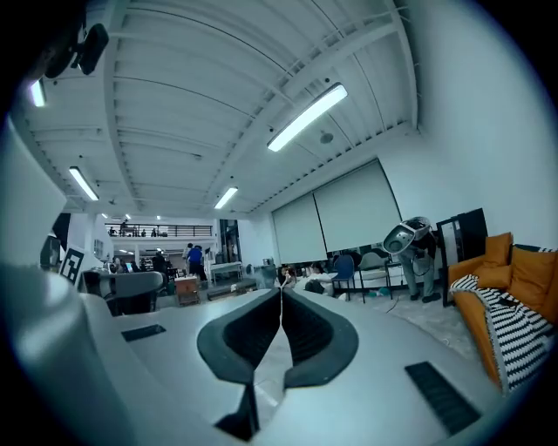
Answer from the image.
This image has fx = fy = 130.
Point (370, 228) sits 252 cm from the camera.
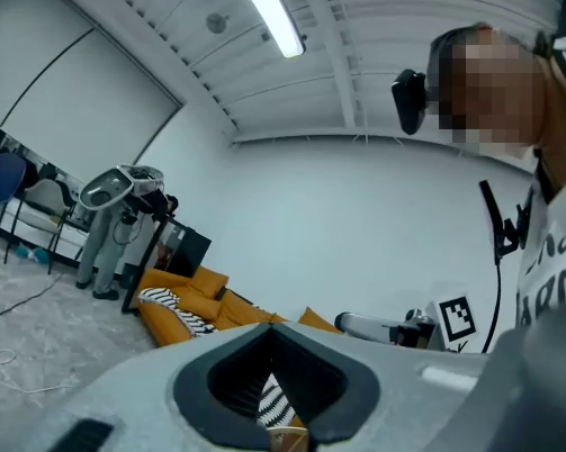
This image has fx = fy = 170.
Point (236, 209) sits 221 cm from the camera.
